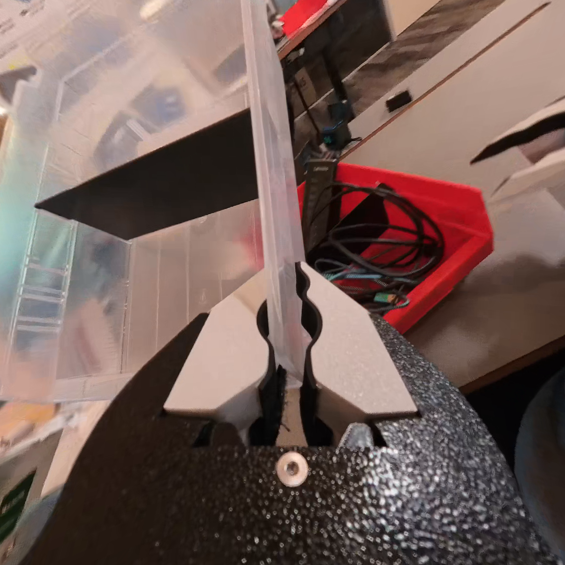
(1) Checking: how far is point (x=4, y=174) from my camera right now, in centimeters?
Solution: 19.8 cm
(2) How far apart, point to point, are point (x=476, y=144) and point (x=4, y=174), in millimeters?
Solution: 594 mm
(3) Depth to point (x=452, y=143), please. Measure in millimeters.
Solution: 463 mm
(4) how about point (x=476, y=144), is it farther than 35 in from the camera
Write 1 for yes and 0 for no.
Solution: 0
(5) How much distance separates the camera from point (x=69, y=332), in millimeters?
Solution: 215 mm
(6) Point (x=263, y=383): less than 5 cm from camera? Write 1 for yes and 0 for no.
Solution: 0
